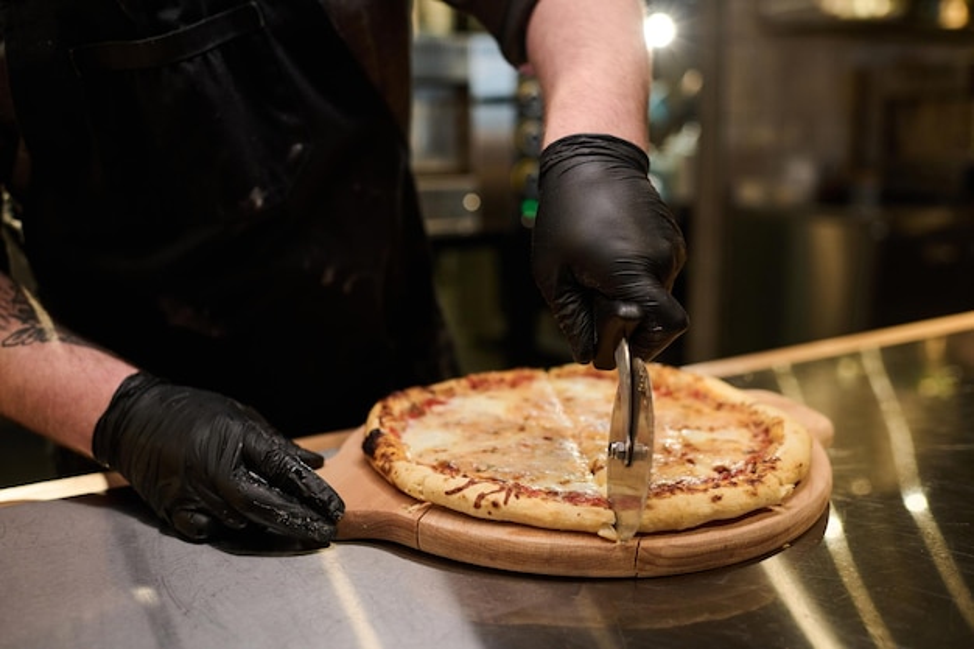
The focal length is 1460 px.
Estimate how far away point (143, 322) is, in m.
1.27
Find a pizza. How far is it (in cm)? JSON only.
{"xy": [568, 444], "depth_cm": 113.2}
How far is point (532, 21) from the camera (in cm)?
126.0
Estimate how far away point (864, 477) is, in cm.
112.5
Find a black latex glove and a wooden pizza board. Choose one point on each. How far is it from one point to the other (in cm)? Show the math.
Black latex glove: at (213, 464), depth ≈ 100.9 cm
Wooden pizza board: at (578, 547), depth ≈ 96.1 cm
Difference across the image ≈ 25.4 cm
Depth difference = 100.9 - 96.1 = 4.8 cm
Straight-line distance = √(difference across the image² + depth difference²) = √(25.4² + 4.8²) = 25.8 cm
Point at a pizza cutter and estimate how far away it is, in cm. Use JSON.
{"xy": [627, 417], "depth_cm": 96.7}
